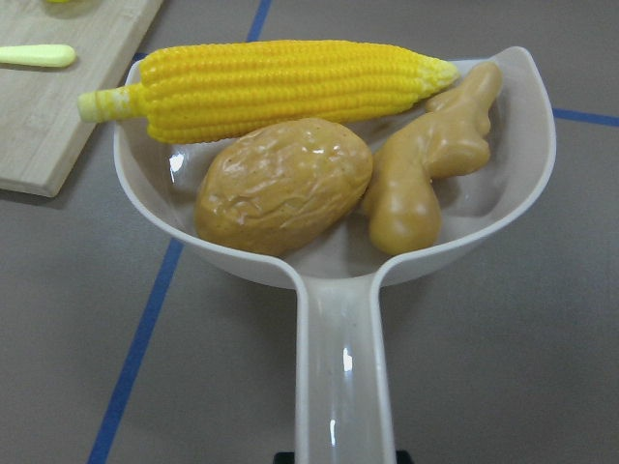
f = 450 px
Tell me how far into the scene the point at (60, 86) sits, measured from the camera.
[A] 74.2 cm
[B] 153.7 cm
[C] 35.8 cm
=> [C] 35.8 cm
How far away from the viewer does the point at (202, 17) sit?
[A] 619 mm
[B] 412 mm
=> [B] 412 mm
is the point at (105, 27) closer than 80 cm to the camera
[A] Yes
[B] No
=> [A] Yes
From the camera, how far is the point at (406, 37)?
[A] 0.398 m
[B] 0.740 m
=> [A] 0.398 m
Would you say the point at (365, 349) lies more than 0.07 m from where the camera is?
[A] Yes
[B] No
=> [A] Yes
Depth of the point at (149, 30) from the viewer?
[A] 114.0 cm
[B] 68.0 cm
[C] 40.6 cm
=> [C] 40.6 cm
